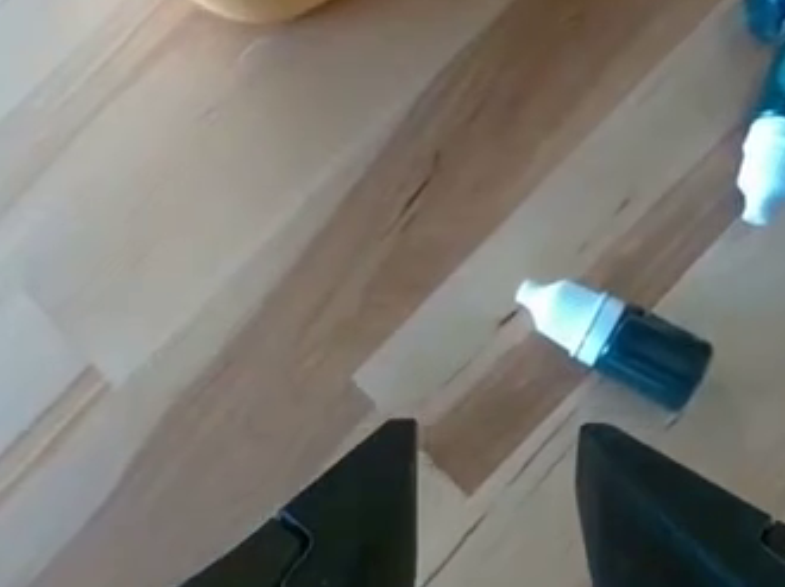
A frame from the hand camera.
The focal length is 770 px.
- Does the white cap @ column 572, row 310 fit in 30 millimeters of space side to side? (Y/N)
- Y
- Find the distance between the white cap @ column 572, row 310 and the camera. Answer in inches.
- About 7.5 inches.
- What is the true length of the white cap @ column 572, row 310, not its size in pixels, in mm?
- Somewhere around 26 millimeters.
